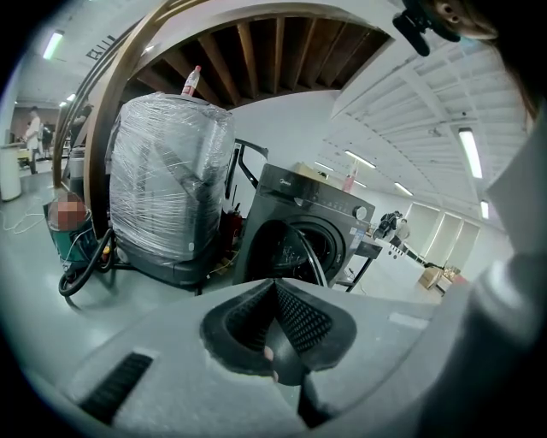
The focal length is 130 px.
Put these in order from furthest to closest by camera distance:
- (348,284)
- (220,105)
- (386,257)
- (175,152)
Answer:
(386,257), (220,105), (348,284), (175,152)

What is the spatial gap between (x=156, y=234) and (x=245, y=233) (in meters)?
0.473

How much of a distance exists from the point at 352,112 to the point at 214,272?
11.164 ft

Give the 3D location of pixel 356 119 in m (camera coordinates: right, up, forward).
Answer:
(1.762, 2.045, 2.094)

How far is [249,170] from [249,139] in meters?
0.667

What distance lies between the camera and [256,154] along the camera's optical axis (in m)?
1.297

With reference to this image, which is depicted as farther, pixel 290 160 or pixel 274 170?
pixel 290 160

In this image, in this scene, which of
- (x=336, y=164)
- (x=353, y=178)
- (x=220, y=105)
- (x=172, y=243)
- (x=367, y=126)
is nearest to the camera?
(x=172, y=243)

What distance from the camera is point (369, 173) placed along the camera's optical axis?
4571 mm

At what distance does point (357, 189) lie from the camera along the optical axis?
5.627 metres

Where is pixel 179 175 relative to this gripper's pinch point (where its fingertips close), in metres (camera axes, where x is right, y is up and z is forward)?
(-0.431, 0.231, 0.384)

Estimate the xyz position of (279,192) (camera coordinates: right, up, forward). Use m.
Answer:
(0.021, 0.096, 0.527)

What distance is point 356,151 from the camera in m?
3.523

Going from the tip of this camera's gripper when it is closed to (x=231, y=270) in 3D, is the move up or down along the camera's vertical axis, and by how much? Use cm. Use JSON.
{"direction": "down", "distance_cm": 40.6}

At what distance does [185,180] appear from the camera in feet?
1.679

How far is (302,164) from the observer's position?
1333mm

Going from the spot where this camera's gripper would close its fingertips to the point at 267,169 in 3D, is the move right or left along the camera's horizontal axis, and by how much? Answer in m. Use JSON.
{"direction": "left", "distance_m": 0.036}

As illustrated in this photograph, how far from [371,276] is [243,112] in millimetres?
3727

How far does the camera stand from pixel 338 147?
12.434 ft

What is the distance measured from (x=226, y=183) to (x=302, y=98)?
1659mm

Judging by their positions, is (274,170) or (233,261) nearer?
(274,170)

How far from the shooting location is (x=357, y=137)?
108.19 inches

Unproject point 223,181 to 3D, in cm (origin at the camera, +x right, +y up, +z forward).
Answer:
(-35.5, 23.6, 86.0)

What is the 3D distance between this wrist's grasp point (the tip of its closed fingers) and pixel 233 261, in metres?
1.098

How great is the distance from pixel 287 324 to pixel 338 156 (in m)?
5.287

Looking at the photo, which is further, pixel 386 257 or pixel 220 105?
pixel 386 257

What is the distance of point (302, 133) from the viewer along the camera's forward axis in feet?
5.557
